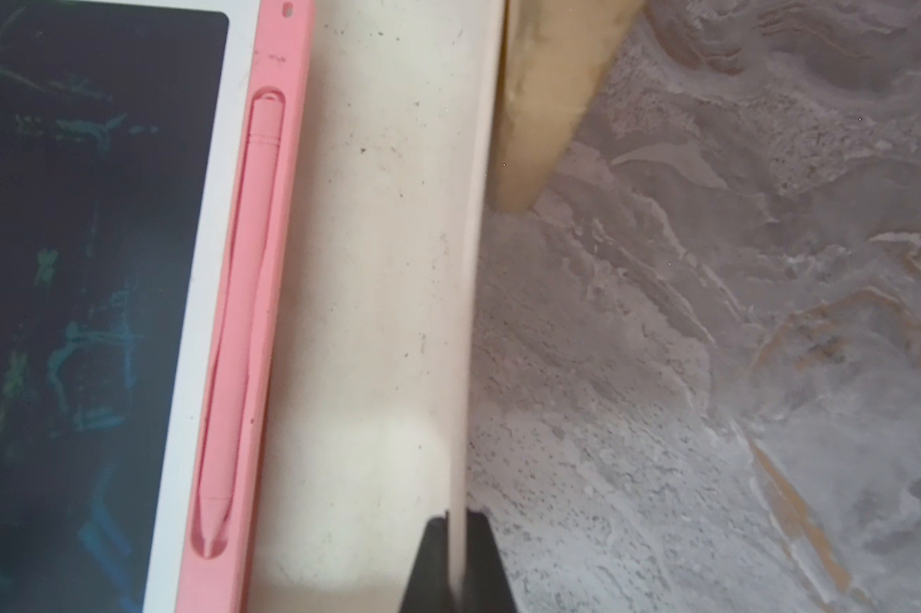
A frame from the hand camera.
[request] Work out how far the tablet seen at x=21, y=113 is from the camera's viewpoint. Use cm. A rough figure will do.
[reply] 13 cm
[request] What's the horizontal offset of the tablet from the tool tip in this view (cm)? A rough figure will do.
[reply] Left: 12 cm
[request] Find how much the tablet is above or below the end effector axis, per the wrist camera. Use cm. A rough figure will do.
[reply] Up: 7 cm
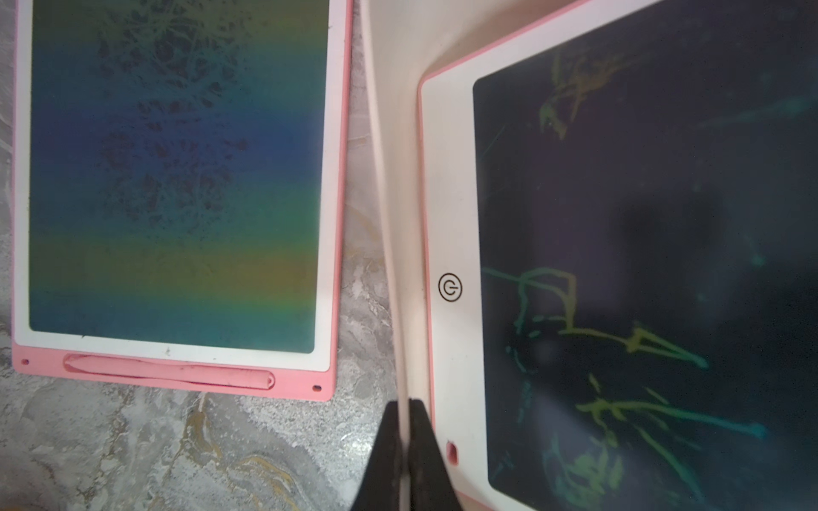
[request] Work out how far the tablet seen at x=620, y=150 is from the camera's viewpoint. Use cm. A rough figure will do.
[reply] 9 cm
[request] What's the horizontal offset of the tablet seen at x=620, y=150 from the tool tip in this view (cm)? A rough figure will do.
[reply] Right: 7 cm
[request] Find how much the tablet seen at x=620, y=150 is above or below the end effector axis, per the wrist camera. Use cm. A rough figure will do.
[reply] Up: 7 cm
